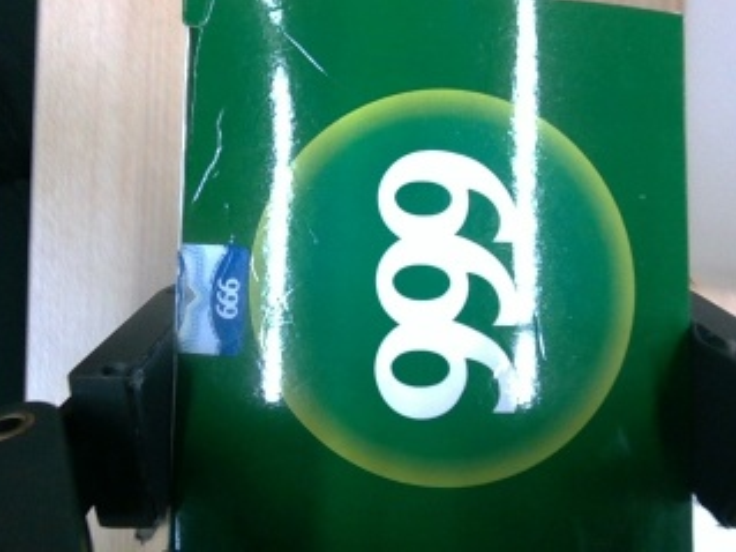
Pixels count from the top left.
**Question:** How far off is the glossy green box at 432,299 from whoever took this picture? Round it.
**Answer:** ~8cm

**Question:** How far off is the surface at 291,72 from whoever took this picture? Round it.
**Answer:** ~8cm

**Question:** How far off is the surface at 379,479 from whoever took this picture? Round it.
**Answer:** ~8cm

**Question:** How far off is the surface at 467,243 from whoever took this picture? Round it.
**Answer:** ~8cm

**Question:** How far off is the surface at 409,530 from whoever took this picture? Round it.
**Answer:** ~8cm

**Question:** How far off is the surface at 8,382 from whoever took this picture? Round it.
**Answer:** ~28cm

